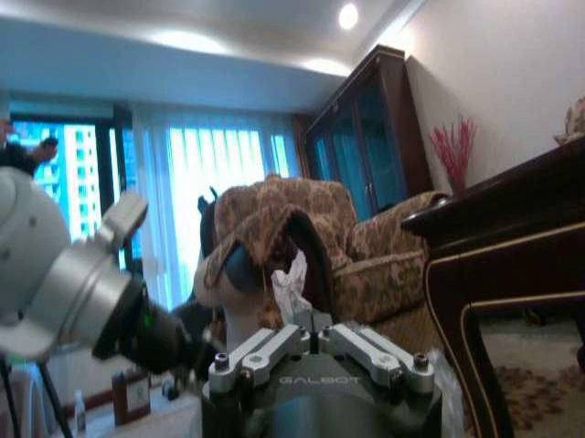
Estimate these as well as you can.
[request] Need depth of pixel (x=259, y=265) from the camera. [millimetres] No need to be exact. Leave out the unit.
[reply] 1045
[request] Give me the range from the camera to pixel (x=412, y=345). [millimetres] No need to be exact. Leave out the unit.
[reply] 1108
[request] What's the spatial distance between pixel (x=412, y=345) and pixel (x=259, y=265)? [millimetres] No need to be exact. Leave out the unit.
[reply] 621
